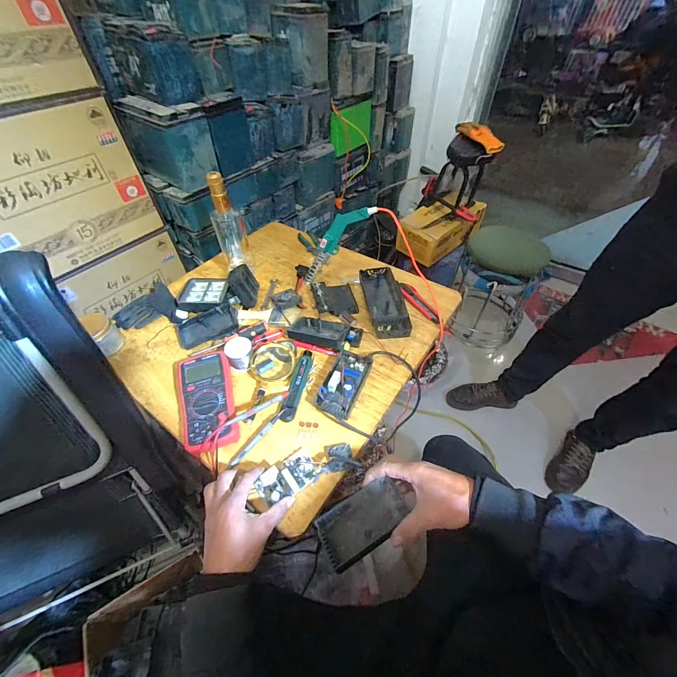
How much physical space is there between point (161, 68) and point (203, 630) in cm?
100.8

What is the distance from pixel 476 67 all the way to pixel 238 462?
1654 mm

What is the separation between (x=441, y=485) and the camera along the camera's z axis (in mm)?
403

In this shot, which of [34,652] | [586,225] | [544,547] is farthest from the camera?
[586,225]

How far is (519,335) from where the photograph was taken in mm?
1384

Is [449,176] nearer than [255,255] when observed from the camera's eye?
No

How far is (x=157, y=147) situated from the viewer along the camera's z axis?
79.2 centimetres

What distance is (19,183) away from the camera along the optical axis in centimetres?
62.8

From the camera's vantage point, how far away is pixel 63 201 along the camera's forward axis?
0.690m

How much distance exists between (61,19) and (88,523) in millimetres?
956

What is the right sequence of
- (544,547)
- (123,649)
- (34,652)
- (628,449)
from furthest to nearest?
(628,449) → (34,652) → (123,649) → (544,547)

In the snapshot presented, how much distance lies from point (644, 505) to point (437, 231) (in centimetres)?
117.7

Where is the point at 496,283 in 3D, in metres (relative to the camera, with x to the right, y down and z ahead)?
(0.585, -0.203, 1.152)

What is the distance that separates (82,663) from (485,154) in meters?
1.816

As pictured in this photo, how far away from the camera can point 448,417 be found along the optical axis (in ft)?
3.989

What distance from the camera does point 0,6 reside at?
0.511 metres

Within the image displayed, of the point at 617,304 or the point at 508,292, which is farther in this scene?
the point at 508,292

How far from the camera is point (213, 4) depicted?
0.740 metres

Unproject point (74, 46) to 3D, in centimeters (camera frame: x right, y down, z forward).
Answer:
(-50.1, -55.4, 59.1)

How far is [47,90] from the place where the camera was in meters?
0.600

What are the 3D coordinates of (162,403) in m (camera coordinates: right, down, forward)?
(-0.342, 0.127, 0.605)

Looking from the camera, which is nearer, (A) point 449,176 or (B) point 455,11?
(B) point 455,11

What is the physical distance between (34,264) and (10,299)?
2.09 inches
